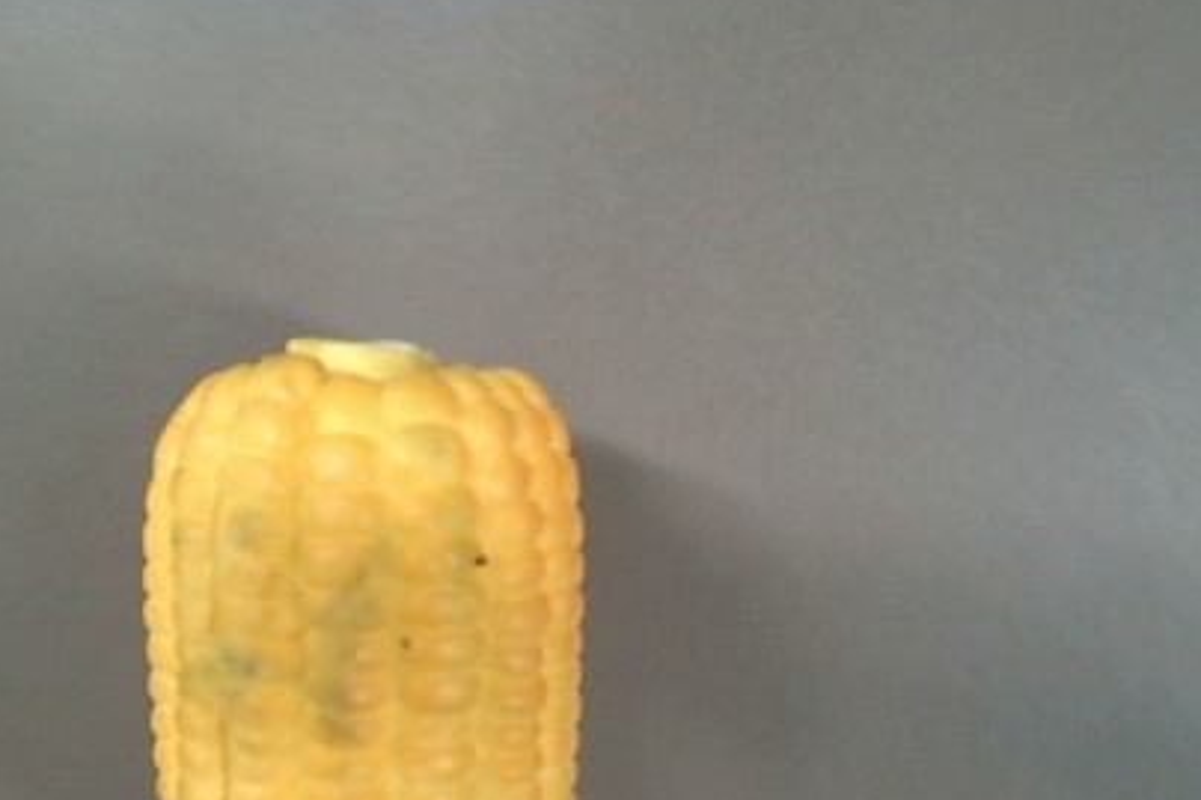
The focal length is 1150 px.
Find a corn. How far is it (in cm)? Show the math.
Pixel: (364, 539)
Edges: (159, 767), (575, 767)
Apparent size = 575 - 159 = 416 px
Physical size ≈ 4.6 cm
Distance = focal length × physical size / apparent size = 1150 × 4.6 / 416 = 12.7 cm
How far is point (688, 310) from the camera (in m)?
0.175
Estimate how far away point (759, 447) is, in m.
0.177
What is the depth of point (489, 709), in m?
0.122
